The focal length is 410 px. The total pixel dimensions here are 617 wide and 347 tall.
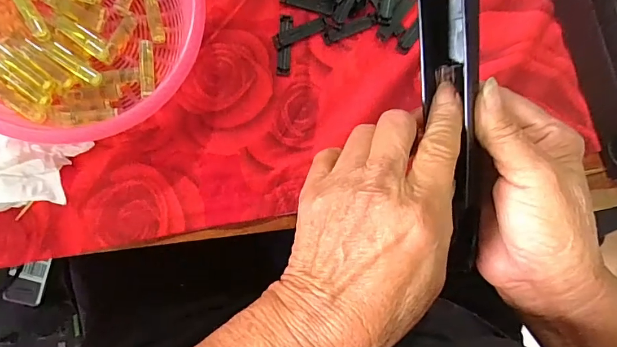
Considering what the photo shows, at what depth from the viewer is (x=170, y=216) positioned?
0.29 metres

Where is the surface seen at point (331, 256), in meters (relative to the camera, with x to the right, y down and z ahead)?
(0.011, 0.042, 0.208)

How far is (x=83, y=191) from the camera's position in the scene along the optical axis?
276 millimetres

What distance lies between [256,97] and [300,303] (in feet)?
0.55

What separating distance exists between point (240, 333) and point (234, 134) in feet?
0.50

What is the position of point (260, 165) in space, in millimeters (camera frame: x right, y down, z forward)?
(-36, -6, 308)

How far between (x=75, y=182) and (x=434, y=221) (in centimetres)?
23.4

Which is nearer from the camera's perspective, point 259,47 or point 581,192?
point 581,192

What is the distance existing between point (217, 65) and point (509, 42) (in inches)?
9.34

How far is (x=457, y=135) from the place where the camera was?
23.0 centimetres

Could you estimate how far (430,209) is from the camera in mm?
199

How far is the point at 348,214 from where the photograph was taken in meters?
0.21

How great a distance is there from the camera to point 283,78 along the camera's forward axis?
31.9 cm

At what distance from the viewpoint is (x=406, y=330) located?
213mm

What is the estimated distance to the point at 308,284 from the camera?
8.16 inches

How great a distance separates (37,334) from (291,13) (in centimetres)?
55.5

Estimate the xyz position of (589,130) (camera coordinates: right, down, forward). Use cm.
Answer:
(23.4, -3.5, 36.8)

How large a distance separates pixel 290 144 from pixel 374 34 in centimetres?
11.0

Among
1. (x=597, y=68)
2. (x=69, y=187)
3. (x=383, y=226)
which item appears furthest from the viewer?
(x=597, y=68)

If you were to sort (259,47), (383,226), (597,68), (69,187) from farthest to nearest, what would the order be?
(597,68) → (259,47) → (69,187) → (383,226)

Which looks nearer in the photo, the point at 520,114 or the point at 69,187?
the point at 520,114

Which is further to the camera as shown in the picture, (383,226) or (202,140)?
(202,140)

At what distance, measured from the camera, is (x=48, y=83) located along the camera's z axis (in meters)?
0.27
